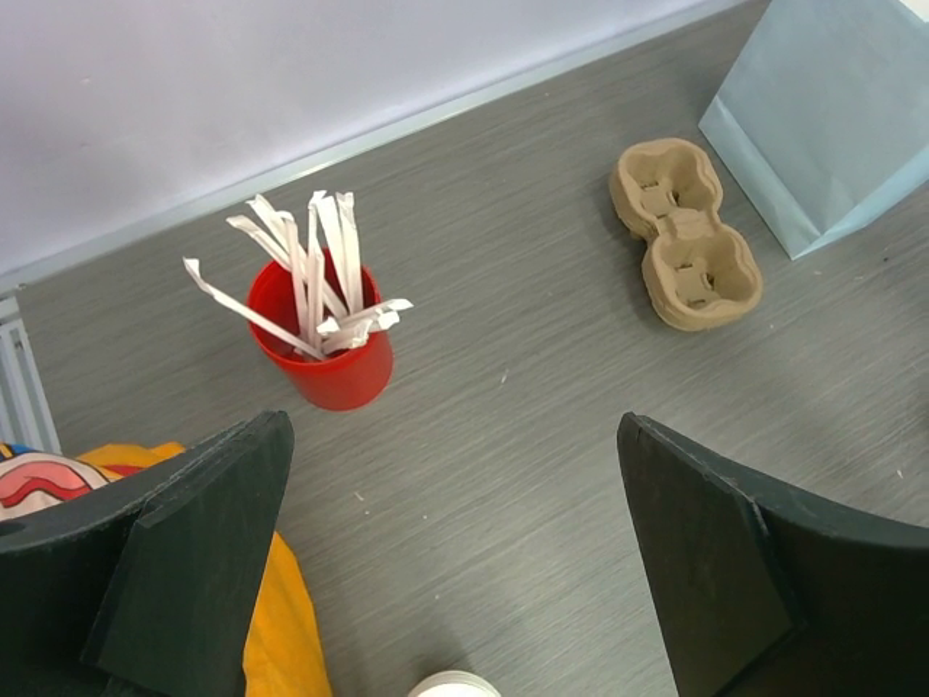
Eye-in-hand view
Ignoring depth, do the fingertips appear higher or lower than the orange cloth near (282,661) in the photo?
higher
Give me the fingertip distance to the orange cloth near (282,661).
approx. 35.0 cm
